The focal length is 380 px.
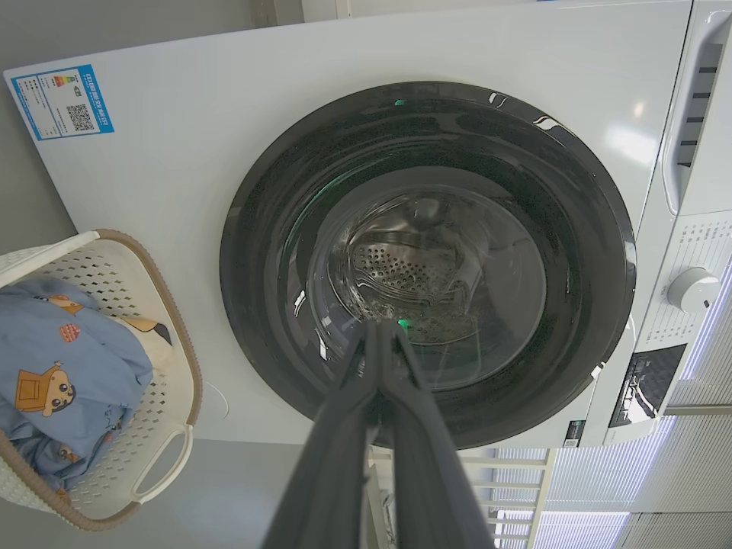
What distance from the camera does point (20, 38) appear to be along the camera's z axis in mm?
419

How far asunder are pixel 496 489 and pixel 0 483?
1.85m

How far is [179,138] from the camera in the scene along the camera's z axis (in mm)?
394

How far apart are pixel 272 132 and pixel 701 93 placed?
396mm

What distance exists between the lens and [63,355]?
39.0 cm

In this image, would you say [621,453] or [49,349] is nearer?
[49,349]

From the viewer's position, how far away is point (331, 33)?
324 millimetres

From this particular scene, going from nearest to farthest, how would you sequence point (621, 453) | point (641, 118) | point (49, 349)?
point (641, 118)
point (49, 349)
point (621, 453)

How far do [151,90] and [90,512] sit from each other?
1.414 ft

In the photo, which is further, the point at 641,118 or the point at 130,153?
the point at 130,153

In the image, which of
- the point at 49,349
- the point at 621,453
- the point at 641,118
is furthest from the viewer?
the point at 621,453

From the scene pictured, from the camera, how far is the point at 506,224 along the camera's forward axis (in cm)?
40.7

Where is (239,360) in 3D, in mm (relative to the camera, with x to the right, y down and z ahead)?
(-178, 123, 547)

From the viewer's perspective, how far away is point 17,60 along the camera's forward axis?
41.9cm

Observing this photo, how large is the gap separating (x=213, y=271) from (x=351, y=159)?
0.758 feet

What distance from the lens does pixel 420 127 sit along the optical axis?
334 millimetres

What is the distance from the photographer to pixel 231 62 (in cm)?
34.9

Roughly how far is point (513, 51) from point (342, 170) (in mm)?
184

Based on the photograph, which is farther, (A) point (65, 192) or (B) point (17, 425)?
(A) point (65, 192)

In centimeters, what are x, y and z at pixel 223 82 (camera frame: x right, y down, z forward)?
(-13.6, -18.2, 35.9)

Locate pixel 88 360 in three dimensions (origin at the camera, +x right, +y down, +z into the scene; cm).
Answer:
(-29.0, 9.0, 40.4)

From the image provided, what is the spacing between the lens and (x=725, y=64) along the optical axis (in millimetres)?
285

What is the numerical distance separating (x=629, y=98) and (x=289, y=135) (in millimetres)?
308
